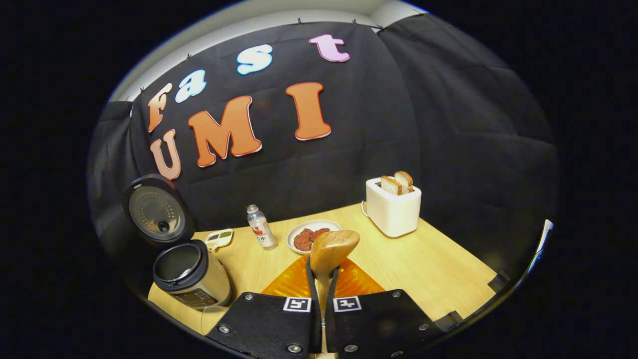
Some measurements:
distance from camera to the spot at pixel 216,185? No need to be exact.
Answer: 687 millimetres
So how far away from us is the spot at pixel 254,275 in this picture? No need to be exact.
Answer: 396 millimetres
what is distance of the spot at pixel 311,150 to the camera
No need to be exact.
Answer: 703 millimetres
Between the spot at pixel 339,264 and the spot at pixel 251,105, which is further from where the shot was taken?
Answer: the spot at pixel 251,105
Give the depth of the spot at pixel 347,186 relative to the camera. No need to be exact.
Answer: 777 millimetres
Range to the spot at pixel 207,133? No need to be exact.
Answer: 593 millimetres
